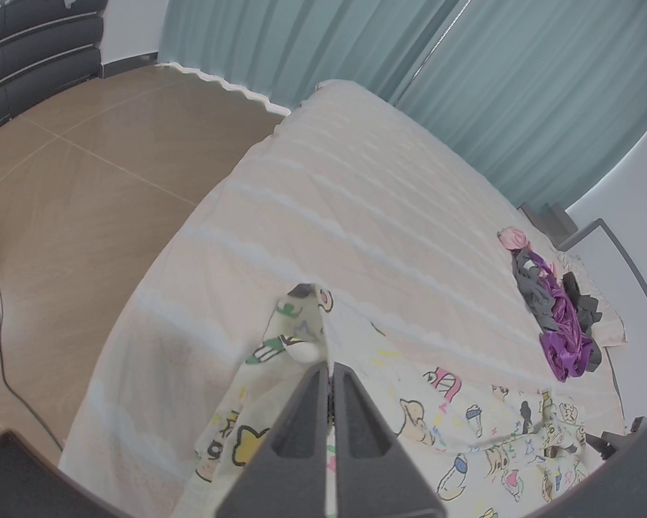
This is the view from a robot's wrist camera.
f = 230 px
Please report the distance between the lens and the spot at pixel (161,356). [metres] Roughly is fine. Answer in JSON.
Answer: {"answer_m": 0.12}
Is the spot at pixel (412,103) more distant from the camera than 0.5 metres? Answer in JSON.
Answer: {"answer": true}
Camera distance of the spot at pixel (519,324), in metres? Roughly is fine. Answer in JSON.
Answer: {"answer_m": 0.34}
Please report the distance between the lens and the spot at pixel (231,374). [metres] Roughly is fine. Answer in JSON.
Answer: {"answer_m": 0.13}
